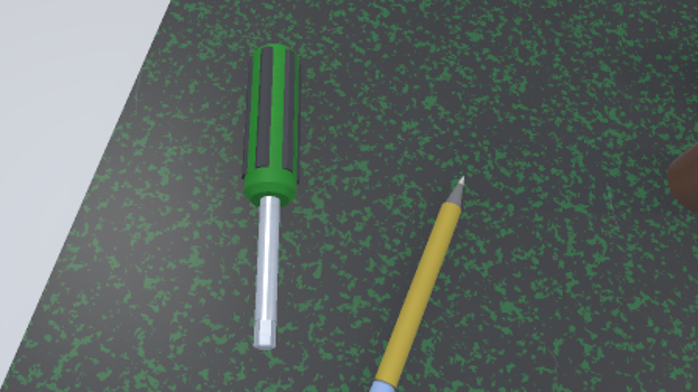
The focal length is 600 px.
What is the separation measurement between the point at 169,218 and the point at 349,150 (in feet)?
0.29

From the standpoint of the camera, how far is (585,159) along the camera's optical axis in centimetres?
30.4

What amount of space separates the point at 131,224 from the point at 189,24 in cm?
11.4

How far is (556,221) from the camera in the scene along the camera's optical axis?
28.5 centimetres

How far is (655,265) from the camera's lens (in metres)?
0.28

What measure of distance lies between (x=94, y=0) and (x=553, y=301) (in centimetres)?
26.5

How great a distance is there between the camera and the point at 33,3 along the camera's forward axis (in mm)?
296

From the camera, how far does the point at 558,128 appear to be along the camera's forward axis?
31.0 centimetres

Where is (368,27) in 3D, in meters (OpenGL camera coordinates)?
(0.009, 0.088, -0.321)

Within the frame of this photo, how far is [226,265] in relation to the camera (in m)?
0.25

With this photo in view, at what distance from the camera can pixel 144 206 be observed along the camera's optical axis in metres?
0.26

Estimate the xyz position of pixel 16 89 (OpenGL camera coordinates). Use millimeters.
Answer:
(-157, 50, -272)

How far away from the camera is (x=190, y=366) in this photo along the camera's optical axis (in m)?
0.23

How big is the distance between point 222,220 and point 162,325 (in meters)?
0.05
